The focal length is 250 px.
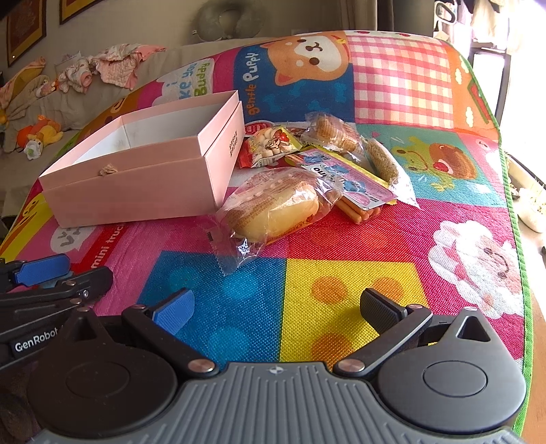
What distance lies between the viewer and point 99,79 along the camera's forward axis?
873 millimetres

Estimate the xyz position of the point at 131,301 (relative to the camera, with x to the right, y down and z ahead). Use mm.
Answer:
(-101, 49, 152)

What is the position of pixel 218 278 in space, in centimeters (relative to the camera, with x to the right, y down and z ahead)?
(-4.0, 3.2, 17.1)

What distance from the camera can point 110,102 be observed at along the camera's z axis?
0.96 meters

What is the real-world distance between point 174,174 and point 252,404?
0.563 feet

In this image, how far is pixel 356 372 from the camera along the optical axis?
0.179 feet

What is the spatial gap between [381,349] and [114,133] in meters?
0.41

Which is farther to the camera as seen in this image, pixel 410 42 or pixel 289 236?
pixel 410 42

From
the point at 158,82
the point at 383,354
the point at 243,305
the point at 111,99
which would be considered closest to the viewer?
the point at 383,354

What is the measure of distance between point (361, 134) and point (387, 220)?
20.1 cm

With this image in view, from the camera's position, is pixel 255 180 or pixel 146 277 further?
pixel 255 180

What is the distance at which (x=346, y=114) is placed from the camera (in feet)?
1.23

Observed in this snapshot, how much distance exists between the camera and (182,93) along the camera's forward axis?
0.39 m

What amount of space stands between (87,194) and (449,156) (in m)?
0.47

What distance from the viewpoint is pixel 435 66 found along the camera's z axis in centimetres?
32.6

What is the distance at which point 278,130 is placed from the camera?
29.1 centimetres

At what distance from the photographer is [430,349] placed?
57 mm

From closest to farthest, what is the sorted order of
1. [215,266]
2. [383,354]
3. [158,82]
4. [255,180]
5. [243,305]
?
[383,354]
[243,305]
[215,266]
[255,180]
[158,82]

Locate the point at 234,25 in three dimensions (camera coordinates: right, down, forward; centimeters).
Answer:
(-19.0, -92.7, 86.1)

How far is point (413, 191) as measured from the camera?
23.5cm

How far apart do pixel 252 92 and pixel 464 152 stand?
0.37 meters

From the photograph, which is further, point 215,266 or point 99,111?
point 99,111

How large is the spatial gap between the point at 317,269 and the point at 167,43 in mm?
1367
